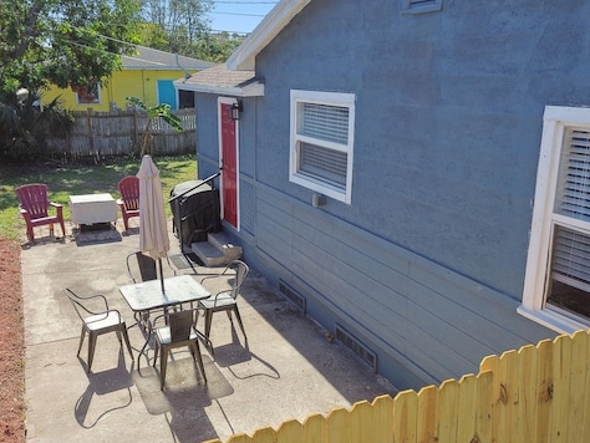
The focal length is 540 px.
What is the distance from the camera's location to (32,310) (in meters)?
7.38

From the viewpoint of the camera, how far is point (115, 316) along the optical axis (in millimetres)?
6159

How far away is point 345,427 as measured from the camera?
90.1 inches

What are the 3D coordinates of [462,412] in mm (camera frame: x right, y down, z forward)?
(784, 898, 2551)

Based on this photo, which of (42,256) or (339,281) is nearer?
(339,281)

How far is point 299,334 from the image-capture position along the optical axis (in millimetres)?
7013

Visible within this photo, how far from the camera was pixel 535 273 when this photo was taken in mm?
4059

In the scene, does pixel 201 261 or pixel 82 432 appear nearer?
pixel 82 432

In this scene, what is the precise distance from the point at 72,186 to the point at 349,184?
459 inches

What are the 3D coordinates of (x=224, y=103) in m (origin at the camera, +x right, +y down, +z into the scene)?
(-1.32, -2.20, 9.98)

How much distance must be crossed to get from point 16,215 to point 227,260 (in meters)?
5.72

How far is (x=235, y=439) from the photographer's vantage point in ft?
6.85

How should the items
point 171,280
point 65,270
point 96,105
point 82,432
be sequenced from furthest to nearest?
point 96,105
point 65,270
point 171,280
point 82,432

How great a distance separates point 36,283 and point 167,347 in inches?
157

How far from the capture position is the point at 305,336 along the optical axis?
6.95 m

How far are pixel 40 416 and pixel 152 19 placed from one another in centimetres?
5885

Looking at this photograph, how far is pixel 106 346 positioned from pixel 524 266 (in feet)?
15.9

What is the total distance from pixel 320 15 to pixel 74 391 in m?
5.08

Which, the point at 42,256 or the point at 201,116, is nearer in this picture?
the point at 42,256

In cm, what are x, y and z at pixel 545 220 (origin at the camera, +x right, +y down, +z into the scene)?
(181, 0, 395)

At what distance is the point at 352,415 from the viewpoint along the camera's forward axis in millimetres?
2293

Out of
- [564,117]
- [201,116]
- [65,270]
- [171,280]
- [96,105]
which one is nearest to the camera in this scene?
[564,117]

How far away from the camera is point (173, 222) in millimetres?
10965
